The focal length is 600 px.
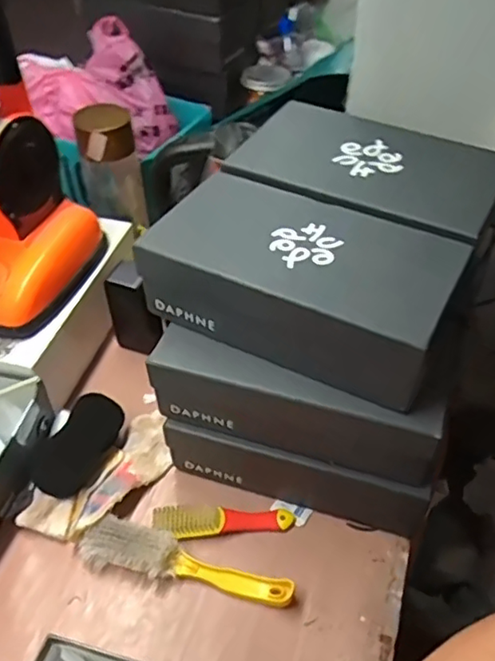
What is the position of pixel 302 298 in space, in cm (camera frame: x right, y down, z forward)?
(4.8, -2.8, 52.8)

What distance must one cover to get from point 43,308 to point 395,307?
1.426 ft

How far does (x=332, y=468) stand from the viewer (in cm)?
62.7

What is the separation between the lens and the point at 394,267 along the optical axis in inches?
22.14

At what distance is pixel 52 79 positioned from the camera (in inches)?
39.82

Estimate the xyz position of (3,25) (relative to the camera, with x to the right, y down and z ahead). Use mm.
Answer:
(-258, -323, 660)

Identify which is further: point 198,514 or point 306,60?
point 306,60

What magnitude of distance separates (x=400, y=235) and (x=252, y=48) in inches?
27.72

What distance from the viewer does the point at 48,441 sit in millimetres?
730

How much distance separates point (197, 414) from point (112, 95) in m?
0.57

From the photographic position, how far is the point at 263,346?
59.3 cm

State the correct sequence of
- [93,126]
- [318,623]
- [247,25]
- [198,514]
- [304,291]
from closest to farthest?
[304,291] < [318,623] < [198,514] < [93,126] < [247,25]

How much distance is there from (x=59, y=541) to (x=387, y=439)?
1.245 feet

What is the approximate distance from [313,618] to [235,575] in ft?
0.30

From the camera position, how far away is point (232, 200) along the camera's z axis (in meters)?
0.66

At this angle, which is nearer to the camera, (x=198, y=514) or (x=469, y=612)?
(x=198, y=514)

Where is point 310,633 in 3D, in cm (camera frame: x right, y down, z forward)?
(6.3, 30.7, 59.7)

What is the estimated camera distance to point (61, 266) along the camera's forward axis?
2.522 feet

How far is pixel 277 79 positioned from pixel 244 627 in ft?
2.92

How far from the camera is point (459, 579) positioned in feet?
3.28

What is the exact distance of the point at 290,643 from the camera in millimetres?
595

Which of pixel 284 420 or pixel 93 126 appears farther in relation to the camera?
pixel 93 126

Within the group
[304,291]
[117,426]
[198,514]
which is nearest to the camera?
[304,291]
